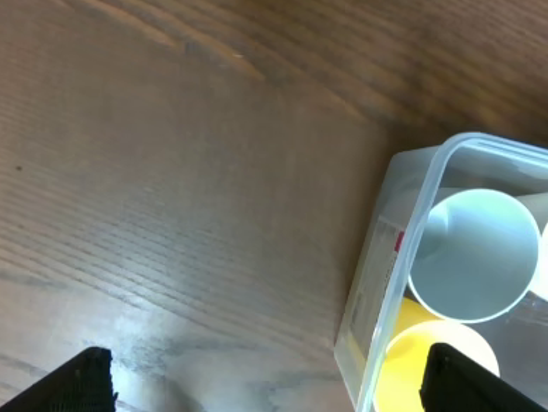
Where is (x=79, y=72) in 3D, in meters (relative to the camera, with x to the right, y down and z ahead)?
(-0.130, -0.088, 0.299)

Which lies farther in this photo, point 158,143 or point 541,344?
point 541,344

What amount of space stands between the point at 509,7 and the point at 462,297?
0.209 m

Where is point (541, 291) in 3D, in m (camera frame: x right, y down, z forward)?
(0.161, 0.051, 0.279)

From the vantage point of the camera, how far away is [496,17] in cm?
33.1

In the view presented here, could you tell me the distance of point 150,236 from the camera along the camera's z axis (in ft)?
1.047

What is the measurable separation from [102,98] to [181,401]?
225 millimetres

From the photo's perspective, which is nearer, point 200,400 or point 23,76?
point 23,76

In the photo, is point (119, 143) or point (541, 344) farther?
point (541, 344)

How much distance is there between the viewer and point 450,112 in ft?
1.102

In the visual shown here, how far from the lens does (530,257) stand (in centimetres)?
27.7

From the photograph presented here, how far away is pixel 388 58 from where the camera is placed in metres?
0.325

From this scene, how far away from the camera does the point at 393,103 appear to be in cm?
33.0

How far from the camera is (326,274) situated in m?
0.340

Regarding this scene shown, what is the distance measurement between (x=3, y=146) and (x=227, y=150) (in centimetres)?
15.0

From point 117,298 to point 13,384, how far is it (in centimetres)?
9.8

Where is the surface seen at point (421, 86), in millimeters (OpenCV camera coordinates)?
(106, -85, 331)

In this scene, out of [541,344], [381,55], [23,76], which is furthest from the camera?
[541,344]

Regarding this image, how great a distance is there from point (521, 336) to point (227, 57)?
1.019ft

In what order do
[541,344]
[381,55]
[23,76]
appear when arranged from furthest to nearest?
1. [541,344]
2. [381,55]
3. [23,76]

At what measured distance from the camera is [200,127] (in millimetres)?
314

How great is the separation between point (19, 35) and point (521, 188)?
1.217 feet

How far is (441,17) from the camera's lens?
32.6 cm
